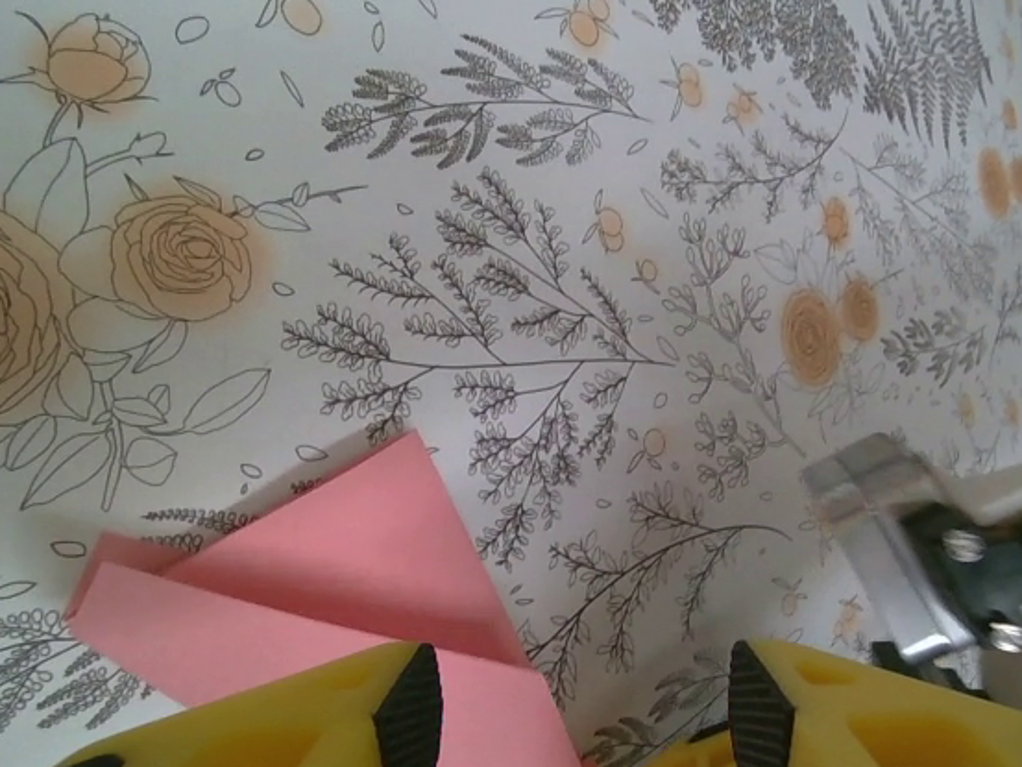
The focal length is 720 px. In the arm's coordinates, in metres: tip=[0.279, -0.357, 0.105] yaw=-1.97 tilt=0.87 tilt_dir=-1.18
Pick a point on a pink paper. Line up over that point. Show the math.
Pink paper: pixel (326, 583)
Where the gripper would land: (338, 601)
Error right in the picture ≈ -0.003 m
Error up in the picture ≈ 0.004 m
Picture right, in the arm's axes = (cos(yaw), sin(yaw)) = (cos(-1.97), sin(-1.97)) = (-0.389, -0.921)
Picture up, in the arm's axes = (-sin(yaw), cos(yaw)) = (0.921, -0.389)
Move = error right × picture right + error up × picture up = -0.003 × (-0.389, -0.921) + 0.004 × (0.921, -0.389) = (0.005, 0.001) m
Goal = tip + move = (0.279, -0.357) + (0.005, 0.001) = (0.284, -0.356) m
Distance to move = √(0.005² + 0.001²) = 0.005 m
Lined up already (within 0.02 m)? 0.005 < 0.02, so yes
